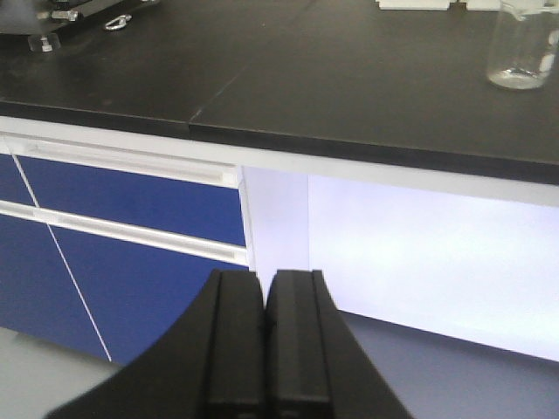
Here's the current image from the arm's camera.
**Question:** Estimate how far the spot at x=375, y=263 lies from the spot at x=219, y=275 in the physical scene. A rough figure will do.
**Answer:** 40 inches

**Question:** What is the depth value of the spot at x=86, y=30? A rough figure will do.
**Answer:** 35 inches

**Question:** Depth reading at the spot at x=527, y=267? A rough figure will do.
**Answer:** 36 inches

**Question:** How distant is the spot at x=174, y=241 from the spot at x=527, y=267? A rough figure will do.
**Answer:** 29 inches

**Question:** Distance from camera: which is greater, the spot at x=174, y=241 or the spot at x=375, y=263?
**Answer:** The spot at x=375, y=263

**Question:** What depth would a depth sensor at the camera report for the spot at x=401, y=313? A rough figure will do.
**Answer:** 45 inches

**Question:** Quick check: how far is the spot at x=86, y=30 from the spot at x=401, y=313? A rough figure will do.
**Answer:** 39 inches

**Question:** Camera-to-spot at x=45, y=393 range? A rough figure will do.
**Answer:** 43 inches

